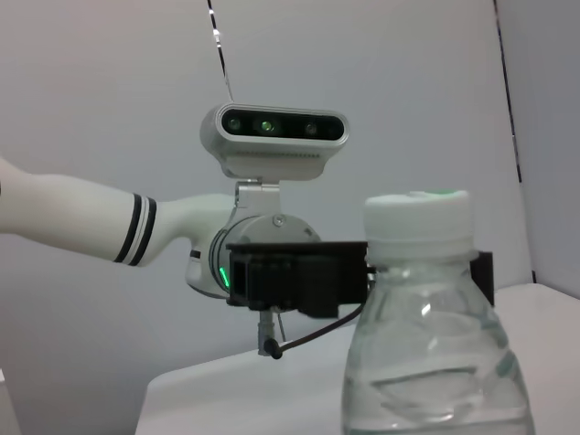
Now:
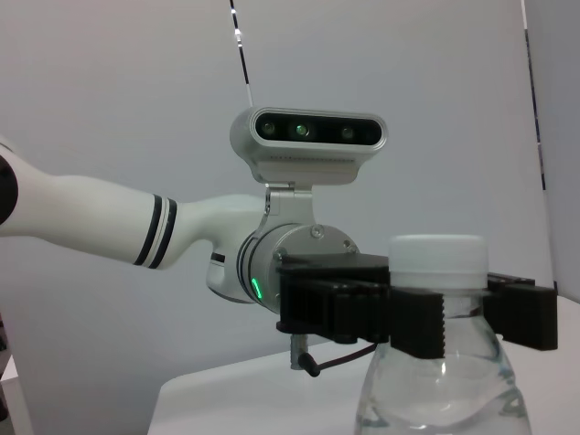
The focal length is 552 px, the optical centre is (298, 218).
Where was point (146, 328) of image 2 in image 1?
[132, 327]
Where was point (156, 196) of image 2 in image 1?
[136, 195]
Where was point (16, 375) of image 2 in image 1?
[2, 379]
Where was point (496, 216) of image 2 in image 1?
[474, 209]
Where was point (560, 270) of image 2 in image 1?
[538, 260]
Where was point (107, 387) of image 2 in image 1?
[94, 387]
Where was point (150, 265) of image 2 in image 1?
[131, 262]
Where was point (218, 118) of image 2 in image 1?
[199, 117]
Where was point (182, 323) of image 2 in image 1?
[167, 322]
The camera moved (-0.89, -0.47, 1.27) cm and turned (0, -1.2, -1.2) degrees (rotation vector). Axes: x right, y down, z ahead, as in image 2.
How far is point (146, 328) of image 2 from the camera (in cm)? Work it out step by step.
Same point in image 1: (132, 327)
Lens distortion: small
With the camera's turn undone = (132, 327) rotated by (0, 1.2, 1.2) degrees = (142, 323)
Disparity in y = 323 - 328 = -5 px, too small to triangulate
Depth ≈ 79.6 cm
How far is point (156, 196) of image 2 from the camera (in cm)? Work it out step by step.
Same point in image 1: (136, 195)
Lens distortion: small
With the camera's turn undone = (136, 195) rotated by (0, 1.2, 1.2) degrees = (149, 192)
Disparity in x = 149 - 156 = -7 px, too small to triangulate
Depth ≈ 48.1 cm
